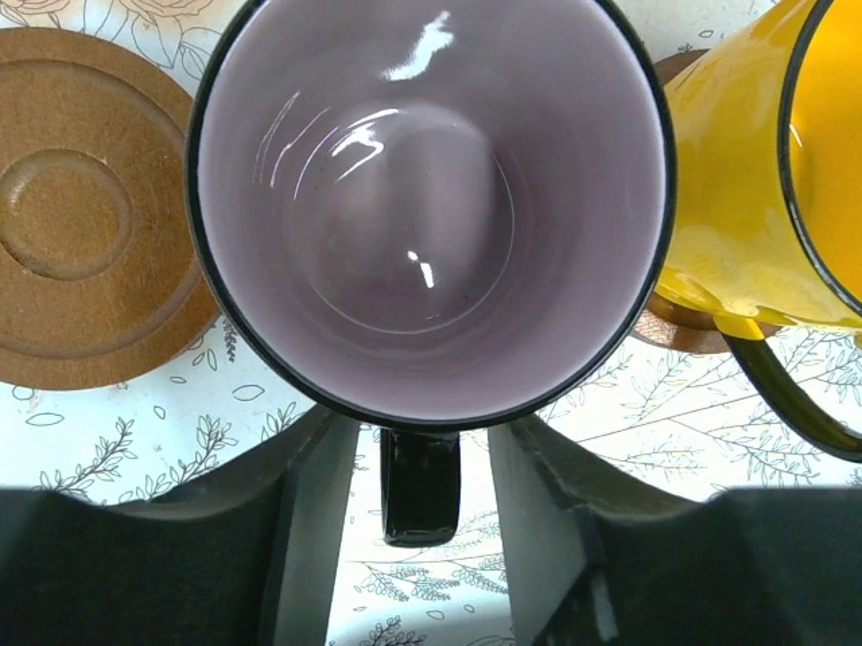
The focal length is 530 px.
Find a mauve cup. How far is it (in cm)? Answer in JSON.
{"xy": [431, 202], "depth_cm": 14.0}
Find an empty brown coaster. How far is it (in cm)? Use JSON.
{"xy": [81, 217], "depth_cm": 16.5}
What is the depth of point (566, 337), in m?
0.105
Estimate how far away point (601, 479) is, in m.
0.082
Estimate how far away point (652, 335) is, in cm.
19.3
